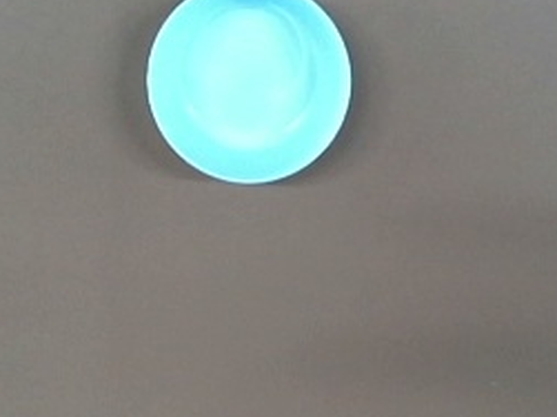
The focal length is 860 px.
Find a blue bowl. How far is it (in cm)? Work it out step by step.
Location: (249, 80)
Endpoints: (175, 8), (321, 154)
Size in the image = sqrt((321 - 175)**2 + (154 - 8)**2) = 206 px
Real size ~ 12.4 cm
Distance = focal length * real size / size in the image = 860 * 12.4 / 206 = 51.8 cm
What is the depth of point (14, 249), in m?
0.576
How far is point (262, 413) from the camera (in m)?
0.619
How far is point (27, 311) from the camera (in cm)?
58.9
